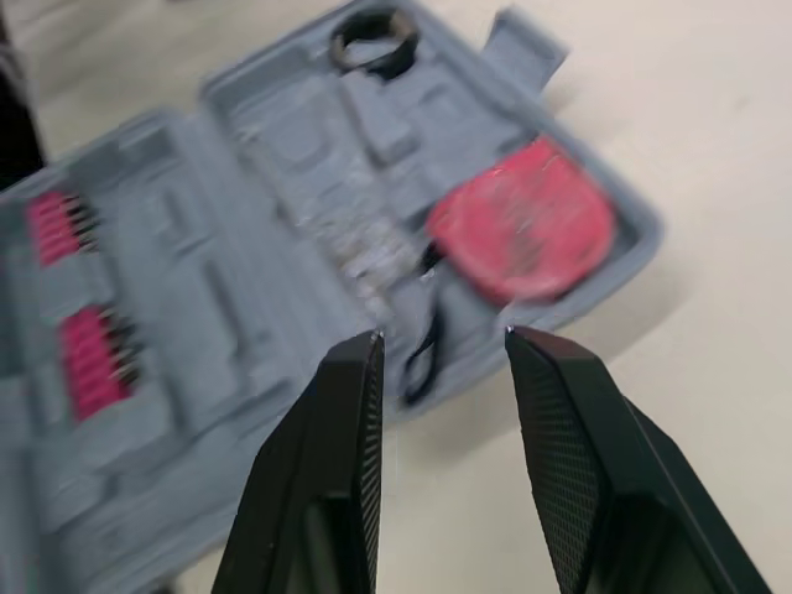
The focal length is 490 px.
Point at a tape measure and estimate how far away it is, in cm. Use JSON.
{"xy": [526, 228], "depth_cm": 17.4}
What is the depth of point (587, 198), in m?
0.174
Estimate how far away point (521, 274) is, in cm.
16.7
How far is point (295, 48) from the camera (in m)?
0.249
